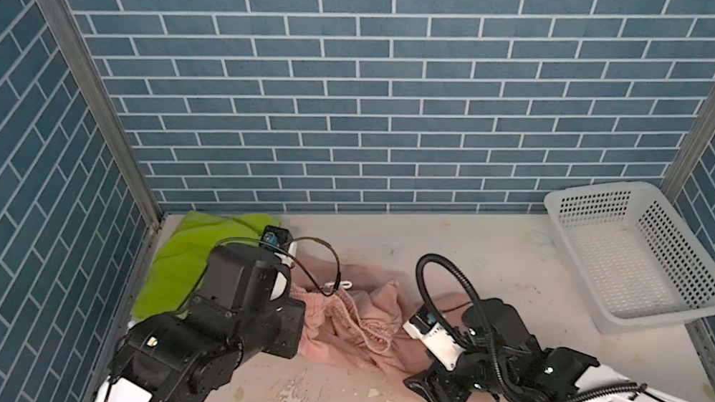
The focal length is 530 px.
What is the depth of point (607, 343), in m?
1.03
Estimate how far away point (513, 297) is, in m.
1.08
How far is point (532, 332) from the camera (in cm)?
105.2
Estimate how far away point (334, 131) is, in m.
1.11
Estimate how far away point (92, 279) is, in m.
1.03
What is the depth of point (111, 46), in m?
0.97
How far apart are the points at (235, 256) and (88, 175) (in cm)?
71.4
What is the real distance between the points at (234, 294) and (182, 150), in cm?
77.4
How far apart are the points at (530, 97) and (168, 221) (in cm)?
86.9
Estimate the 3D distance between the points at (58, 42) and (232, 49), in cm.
29.6
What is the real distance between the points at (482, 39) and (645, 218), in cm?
55.6
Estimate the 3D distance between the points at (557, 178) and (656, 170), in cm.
21.7
